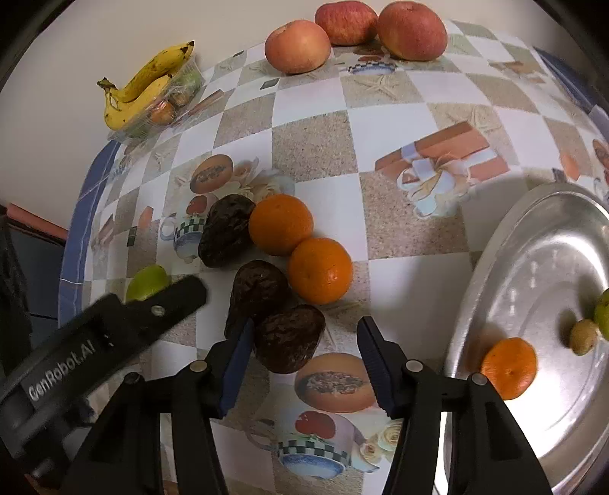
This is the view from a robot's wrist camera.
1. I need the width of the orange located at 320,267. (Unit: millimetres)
Looks like 34 mm.
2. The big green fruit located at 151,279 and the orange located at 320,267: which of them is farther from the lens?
My answer is the big green fruit.
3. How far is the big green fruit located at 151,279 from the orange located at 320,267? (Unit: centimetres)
Estimated: 14.2 cm.
